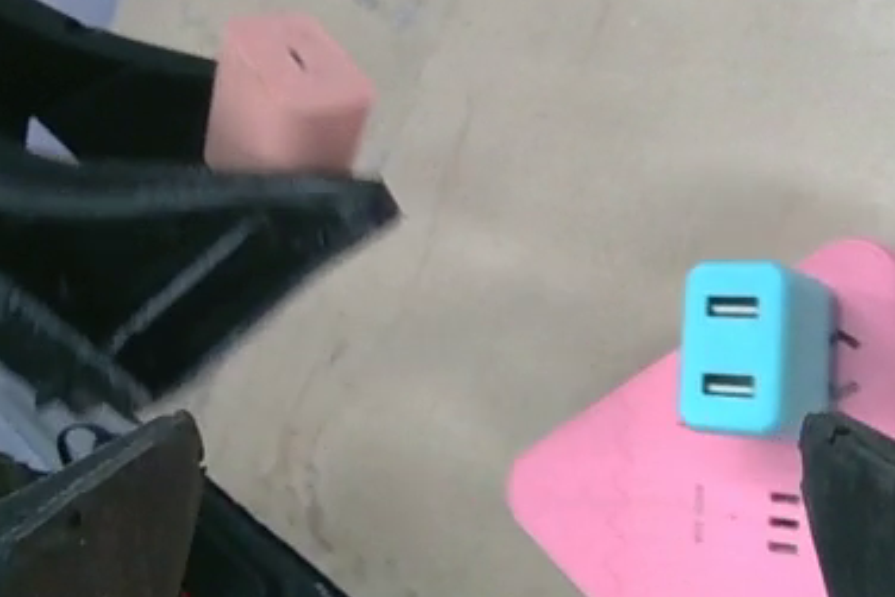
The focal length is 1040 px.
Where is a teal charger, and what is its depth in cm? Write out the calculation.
Location: (758, 303)
Opposite edges: (751, 433), (763, 263)
Size in the image = √((763 - 751)² + (433 - 263)²) = 170 px
Real size ≈ 3.9 cm
Distance from the camera = focal length · real size / size in the image = 1040 · 3.9 / 170 = 23.9 cm
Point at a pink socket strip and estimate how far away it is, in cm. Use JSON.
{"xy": [660, 505], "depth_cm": 28.7}
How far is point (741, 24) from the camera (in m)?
0.342
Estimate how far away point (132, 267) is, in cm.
24.7
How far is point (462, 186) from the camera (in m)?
0.426
